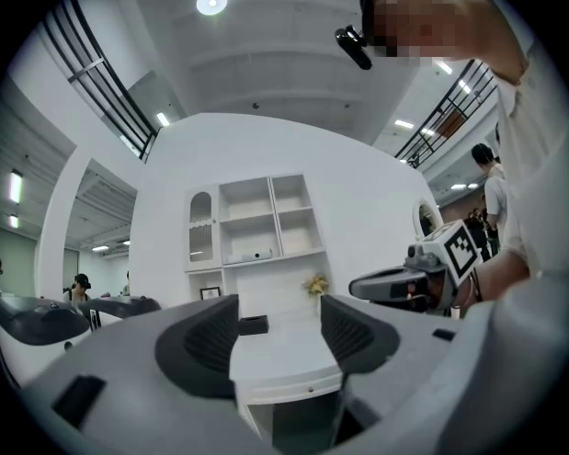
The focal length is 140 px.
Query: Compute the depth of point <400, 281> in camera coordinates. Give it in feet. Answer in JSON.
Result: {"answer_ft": 0.5}
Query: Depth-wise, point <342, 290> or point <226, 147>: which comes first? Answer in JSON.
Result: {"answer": "point <342, 290>"}
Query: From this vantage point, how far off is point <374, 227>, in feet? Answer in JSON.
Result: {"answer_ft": 4.0}
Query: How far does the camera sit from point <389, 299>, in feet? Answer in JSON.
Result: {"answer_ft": 0.5}
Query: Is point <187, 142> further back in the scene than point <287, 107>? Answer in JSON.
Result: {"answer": false}
